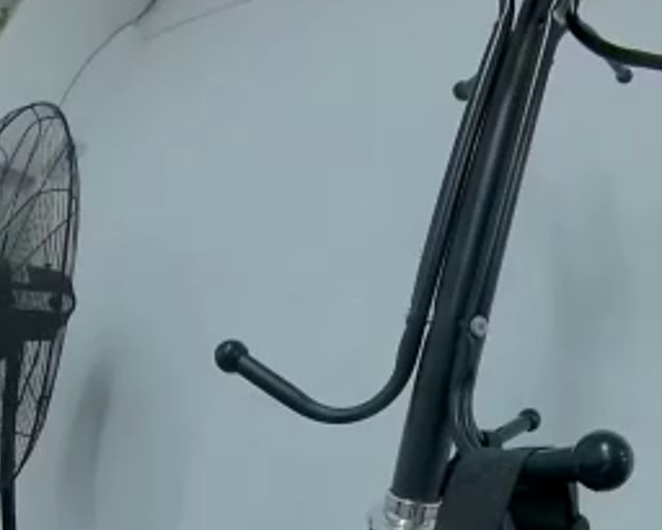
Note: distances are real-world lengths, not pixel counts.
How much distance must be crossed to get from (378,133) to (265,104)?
0.384 metres

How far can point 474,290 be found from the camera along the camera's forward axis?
223mm

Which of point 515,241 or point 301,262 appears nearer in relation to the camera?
point 515,241

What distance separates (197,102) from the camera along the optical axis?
131.9cm

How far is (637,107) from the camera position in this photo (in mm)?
656

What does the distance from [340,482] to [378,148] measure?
2.263ft

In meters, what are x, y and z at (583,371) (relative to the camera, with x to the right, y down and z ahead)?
(0.392, 0.150, 0.520)

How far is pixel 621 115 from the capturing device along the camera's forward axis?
0.663 m

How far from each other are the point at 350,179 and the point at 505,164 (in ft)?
2.172

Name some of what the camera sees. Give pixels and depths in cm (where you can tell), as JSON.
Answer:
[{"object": "thin black backpack strap", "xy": [461, 513]}, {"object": "coat rack", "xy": [461, 270], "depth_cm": 22.8}]

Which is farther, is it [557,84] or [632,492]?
[557,84]

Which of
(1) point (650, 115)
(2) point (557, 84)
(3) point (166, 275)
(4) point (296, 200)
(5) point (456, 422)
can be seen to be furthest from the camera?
(3) point (166, 275)

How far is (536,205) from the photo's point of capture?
665 mm

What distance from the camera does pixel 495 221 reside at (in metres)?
0.239

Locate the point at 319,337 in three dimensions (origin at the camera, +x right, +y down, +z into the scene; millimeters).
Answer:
(-26, 138, 791)

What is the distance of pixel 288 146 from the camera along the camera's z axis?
1.030m

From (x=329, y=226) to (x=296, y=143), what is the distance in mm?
267

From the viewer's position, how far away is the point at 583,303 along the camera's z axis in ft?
1.841
